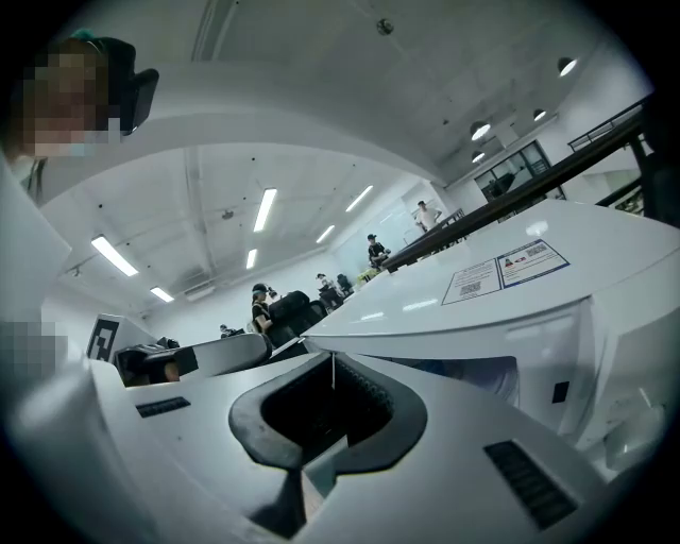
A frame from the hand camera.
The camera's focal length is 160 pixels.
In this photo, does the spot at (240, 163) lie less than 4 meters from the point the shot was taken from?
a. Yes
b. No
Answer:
a.
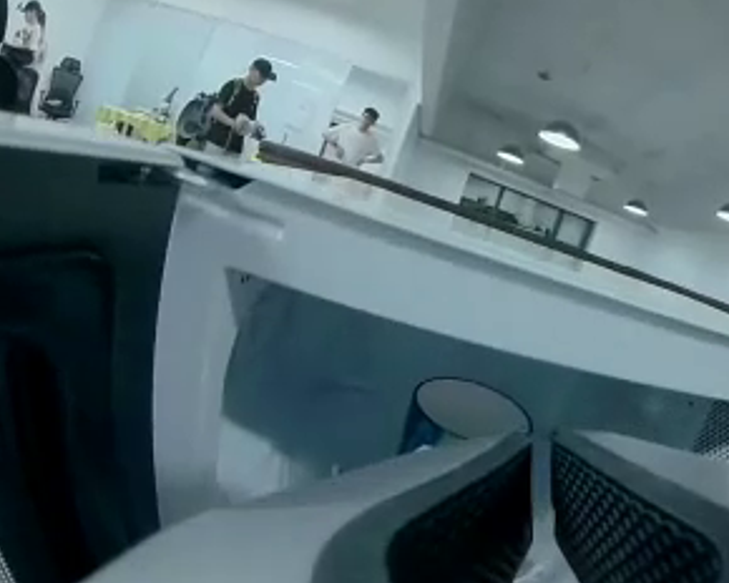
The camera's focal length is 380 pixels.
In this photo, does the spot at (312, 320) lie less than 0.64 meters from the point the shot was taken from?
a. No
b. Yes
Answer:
b.
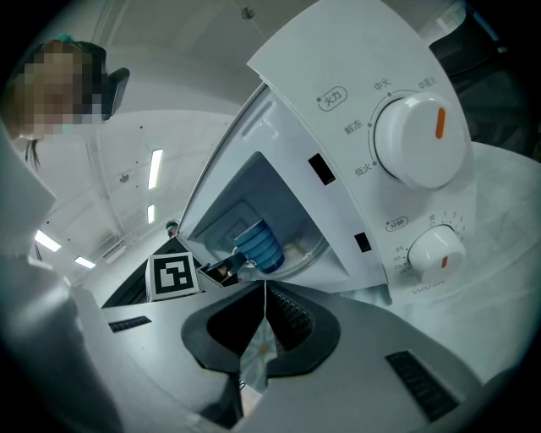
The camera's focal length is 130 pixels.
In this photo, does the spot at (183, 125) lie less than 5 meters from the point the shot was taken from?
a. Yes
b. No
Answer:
a.
